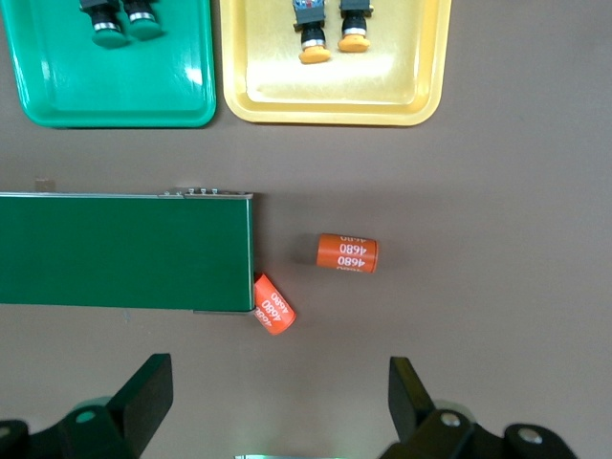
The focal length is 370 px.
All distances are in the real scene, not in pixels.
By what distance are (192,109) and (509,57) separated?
40.5 cm

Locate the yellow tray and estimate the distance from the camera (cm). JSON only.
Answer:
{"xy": [335, 100], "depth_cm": 47.6}

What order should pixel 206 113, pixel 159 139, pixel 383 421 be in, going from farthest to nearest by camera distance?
pixel 383 421 → pixel 159 139 → pixel 206 113

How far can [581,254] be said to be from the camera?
51.7cm

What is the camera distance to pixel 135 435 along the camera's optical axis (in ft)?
0.386

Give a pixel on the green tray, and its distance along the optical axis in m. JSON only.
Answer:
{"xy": [115, 95], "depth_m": 0.485}

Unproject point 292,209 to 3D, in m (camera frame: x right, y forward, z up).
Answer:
(-0.023, 0.518, 0.030)

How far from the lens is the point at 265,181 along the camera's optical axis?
0.508 metres

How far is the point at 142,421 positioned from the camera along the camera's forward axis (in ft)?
0.403

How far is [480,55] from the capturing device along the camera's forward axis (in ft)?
1.486

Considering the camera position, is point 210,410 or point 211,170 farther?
point 210,410

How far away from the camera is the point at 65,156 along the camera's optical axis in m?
0.510

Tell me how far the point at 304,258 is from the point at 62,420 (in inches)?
17.24

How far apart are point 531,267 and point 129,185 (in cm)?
58.2

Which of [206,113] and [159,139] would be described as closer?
[206,113]

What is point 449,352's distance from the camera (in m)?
0.568

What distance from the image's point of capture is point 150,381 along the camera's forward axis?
0.129 m

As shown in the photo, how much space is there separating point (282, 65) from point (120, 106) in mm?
222

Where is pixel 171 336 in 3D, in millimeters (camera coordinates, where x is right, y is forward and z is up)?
(-215, 581, -165)
